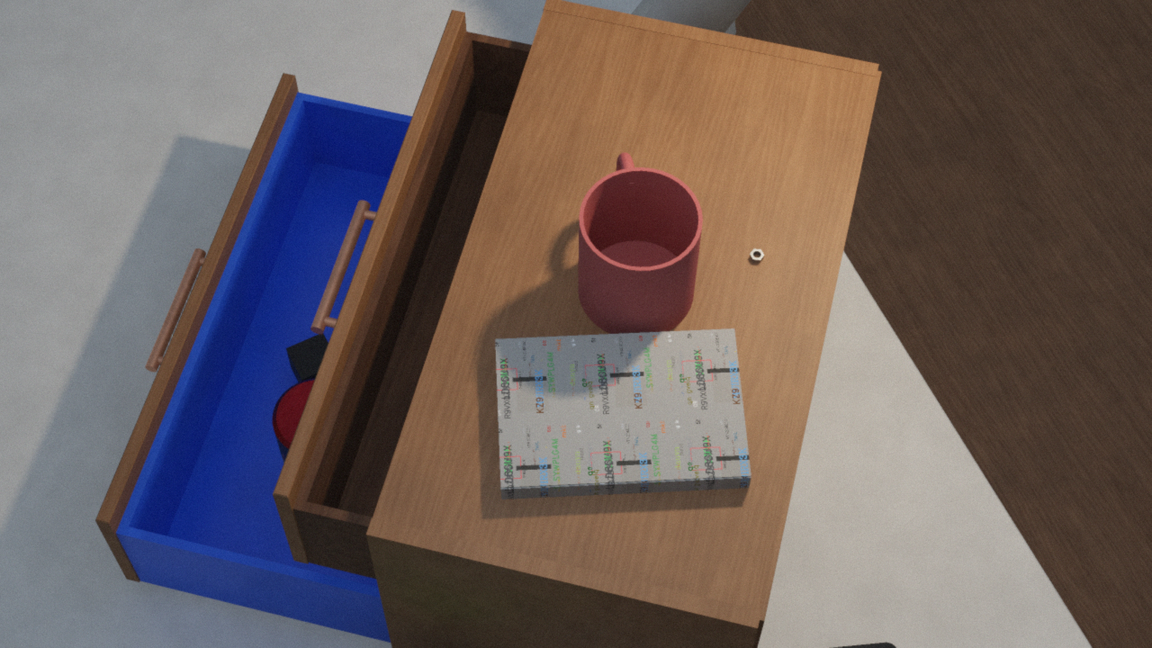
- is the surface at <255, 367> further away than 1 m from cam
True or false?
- True
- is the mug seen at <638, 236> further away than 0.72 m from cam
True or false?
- True
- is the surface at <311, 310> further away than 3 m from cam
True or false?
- False
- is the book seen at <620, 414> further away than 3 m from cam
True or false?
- False
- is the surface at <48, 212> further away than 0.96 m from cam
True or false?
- True
